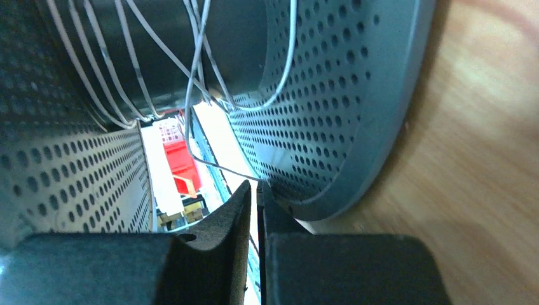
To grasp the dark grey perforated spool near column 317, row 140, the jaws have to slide right.
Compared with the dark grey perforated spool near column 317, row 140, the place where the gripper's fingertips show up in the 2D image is lower.
